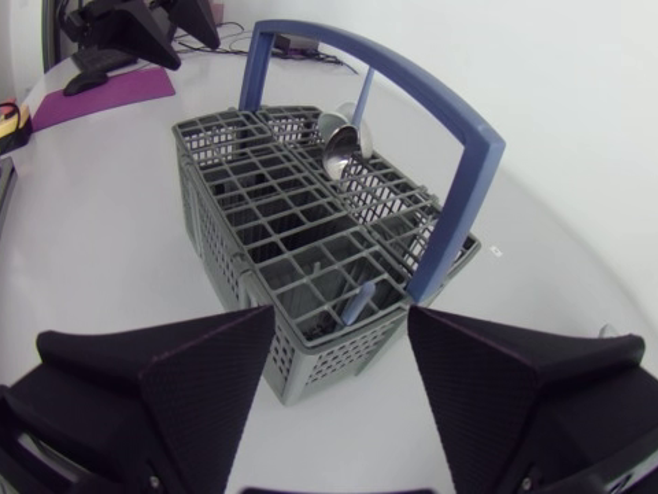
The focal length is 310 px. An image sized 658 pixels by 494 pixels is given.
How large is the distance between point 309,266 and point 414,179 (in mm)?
368

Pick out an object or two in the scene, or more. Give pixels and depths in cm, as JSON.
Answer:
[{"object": "spoon", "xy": [340, 144], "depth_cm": 20.3}]

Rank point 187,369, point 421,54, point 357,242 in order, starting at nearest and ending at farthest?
point 187,369 < point 357,242 < point 421,54

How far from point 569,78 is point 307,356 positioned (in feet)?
2.154

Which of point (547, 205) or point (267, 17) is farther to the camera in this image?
point (267, 17)

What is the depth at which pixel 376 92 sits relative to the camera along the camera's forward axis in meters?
0.761

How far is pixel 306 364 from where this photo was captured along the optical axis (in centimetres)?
14.4

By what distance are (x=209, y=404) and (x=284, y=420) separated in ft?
0.544

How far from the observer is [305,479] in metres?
0.176

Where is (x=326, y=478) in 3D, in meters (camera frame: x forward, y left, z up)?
(0.179, 0.004, -0.166)

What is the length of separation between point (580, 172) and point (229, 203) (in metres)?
0.628

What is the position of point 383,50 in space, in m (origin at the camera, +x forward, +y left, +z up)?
(0.130, -0.026, 0.097)

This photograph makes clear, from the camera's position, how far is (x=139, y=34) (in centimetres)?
17.2

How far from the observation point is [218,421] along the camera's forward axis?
0.070m

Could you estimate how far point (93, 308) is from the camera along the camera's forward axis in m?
0.221

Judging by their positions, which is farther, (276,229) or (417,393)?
(417,393)

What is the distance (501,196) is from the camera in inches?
20.13

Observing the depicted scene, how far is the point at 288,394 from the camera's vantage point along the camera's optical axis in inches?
7.34
